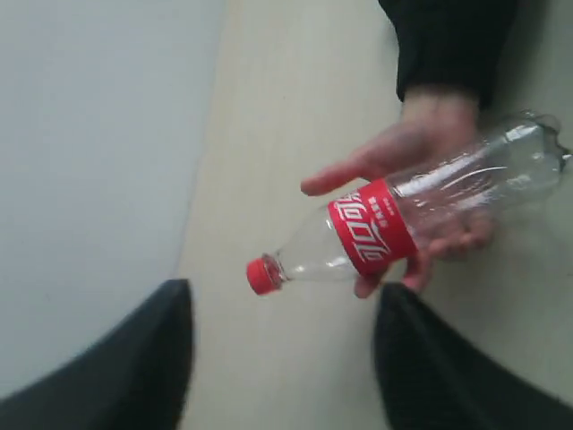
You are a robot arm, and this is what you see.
Find the depth of the point at <328, 284>.
Answer: around 471 mm
Tell me the distance from the camera to the point at <123, 96>.
Answer: around 522 mm
Is the point at <556, 124> at a shallower depth than the point at <235, 90>? True or false?
Answer: true
Tell me how far it is between the point at <556, 124> and the point at <416, 357>.
Answer: around 363 mm
In terms of distance from the camera, by what margin does the point at <506, 214> exceed the point at <101, 412>?
Answer: around 322 mm
What is the Euclidean distance between the point at <101, 412> and the point at <506, 214>?
Answer: around 387 mm
